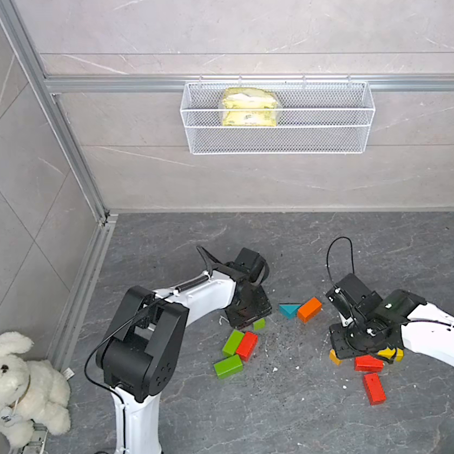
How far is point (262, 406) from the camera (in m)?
0.860
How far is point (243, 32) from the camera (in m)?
0.857
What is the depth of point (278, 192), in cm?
121.8
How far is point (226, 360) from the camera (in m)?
0.900
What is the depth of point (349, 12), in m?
0.827
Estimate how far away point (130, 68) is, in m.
0.922
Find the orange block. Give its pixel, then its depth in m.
(310, 309), 0.981 m
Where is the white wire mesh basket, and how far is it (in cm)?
(315, 117), 91.6 cm
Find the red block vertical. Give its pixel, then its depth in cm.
(375, 391), 86.3 cm
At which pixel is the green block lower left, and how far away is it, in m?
(224, 368), 0.888 m
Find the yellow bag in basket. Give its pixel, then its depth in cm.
(243, 107), 89.2 cm
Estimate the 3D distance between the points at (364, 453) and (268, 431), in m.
0.200
